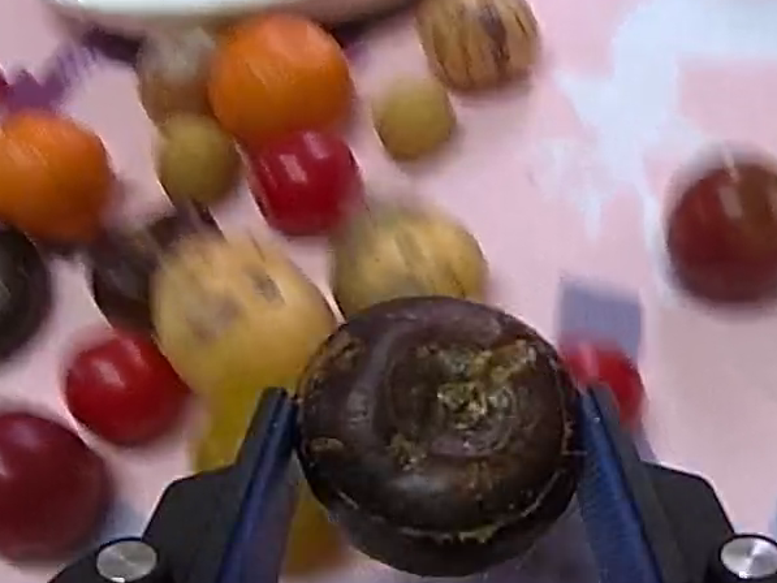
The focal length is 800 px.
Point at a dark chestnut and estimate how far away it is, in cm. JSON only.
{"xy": [441, 439], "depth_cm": 10.5}
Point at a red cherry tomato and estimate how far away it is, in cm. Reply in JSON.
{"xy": [124, 392], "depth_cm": 18.1}
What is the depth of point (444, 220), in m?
0.209
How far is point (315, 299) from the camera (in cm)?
19.6
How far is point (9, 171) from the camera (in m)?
0.219
